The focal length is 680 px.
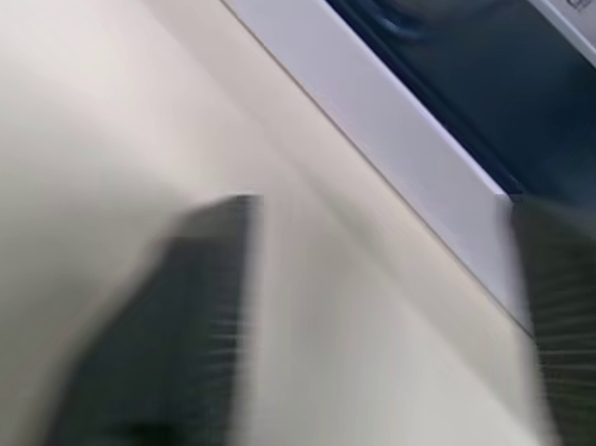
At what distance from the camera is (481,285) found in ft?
0.518

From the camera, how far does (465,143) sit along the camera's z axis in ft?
0.471

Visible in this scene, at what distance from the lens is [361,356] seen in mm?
128

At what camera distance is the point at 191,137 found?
0.138 meters

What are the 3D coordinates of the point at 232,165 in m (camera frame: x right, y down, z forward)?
(-0.014, -0.012, 0.140)

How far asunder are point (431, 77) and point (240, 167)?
48 millimetres

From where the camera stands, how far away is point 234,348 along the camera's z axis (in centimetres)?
8.3

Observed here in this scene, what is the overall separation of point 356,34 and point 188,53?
0.038 metres

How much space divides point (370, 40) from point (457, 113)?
2.5cm

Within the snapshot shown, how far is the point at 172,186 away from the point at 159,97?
0.023 metres

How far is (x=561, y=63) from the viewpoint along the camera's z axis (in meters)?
0.190

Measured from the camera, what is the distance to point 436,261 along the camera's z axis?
0.155 meters

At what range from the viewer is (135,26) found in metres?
0.147

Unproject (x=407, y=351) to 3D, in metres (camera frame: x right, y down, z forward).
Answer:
(0.022, 0.025, 0.136)

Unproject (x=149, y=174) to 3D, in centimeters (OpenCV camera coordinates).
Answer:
(-2.8, -0.9, 12.7)

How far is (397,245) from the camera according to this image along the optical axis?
0.497 feet
